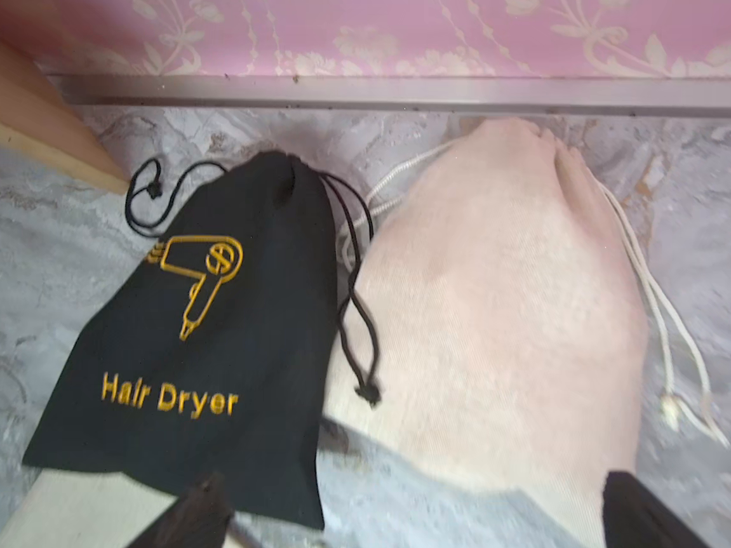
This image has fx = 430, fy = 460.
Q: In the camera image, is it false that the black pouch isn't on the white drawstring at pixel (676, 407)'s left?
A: Yes.
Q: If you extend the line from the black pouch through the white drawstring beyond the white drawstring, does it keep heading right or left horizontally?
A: Right.
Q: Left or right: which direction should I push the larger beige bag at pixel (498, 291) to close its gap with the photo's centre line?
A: Left.
